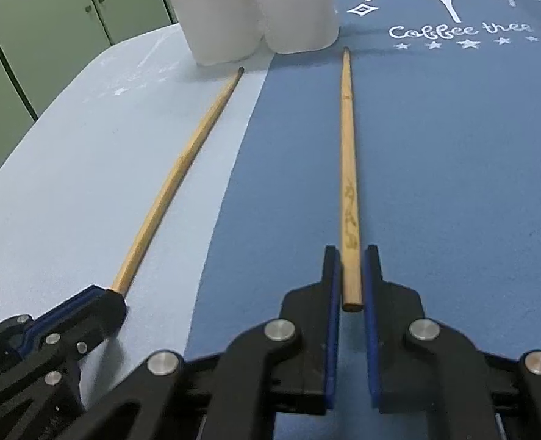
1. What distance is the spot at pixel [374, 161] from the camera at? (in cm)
It's 19.3 centimetres away.
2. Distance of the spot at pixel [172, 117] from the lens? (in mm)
Maybe 285 millimetres.
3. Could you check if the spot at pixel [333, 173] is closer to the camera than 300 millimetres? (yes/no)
yes
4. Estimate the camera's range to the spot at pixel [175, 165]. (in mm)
It's 232 millimetres away.
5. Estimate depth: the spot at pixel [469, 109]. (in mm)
196 millimetres.
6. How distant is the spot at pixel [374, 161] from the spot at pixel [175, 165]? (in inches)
Roughly 4.8 inches in a straight line.
